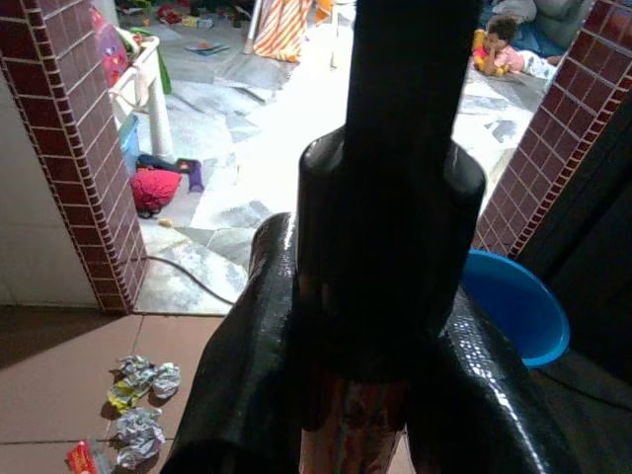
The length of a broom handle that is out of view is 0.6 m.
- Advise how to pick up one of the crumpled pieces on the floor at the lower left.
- Close the fingers gently around its middle and lift it straight up.
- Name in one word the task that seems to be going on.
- Tidying
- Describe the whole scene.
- A black gripper points down toward a brownish tiled floor at a doorway edged with dark red tiles, with crumpled wrappers on the left and a blue tub on the right. Beyond the doorway is a bright room with a grey and white stone-patterned floor, scattered toys and an orange-and-white striped item. A small child is lying on the floor at the upper right.
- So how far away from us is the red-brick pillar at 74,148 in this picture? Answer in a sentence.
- In this image, the depth of the red-brick pillar at 74,148 is roughly 635 millimetres.
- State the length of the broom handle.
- 0.6 m
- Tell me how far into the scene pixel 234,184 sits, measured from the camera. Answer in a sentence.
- The z-distance from the camera to pixel 234,184 is 1338 millimetres.
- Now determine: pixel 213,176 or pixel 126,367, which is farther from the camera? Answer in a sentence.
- Depth comparison of pixel 213,176 and pixel 126,367: the farther is pixel 213,176.
